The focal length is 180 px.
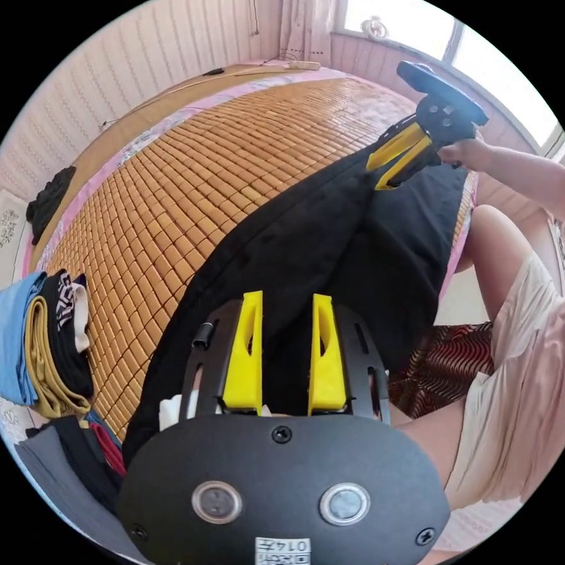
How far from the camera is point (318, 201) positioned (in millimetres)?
258

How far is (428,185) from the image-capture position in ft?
0.95

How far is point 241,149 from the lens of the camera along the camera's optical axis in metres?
0.35

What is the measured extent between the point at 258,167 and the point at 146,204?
25.2cm

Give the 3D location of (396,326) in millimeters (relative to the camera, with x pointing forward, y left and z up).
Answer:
(179, -132, -49)

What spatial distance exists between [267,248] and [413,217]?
0.26m

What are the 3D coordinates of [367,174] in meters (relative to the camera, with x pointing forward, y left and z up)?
(0.284, -0.158, 0.207)

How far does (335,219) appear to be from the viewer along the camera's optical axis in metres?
0.24

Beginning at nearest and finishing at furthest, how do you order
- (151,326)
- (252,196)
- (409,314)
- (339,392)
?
(339,392) < (409,314) < (151,326) < (252,196)

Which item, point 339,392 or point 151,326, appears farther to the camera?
point 151,326

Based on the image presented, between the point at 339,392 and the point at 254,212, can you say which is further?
the point at 254,212

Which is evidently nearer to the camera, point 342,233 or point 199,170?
point 342,233

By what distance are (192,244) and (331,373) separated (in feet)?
0.92

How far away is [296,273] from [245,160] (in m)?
0.30

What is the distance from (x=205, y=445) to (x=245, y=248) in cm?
21.4

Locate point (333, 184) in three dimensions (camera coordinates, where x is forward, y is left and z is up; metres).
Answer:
(0.273, -0.085, 0.166)

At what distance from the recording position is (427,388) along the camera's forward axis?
331mm

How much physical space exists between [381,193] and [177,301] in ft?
1.25

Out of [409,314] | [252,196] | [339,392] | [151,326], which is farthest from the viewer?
[252,196]

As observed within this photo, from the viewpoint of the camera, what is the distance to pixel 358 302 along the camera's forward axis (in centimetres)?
20.1

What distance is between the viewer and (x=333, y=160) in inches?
13.07

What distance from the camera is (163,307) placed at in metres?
0.24

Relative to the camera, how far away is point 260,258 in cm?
22.5
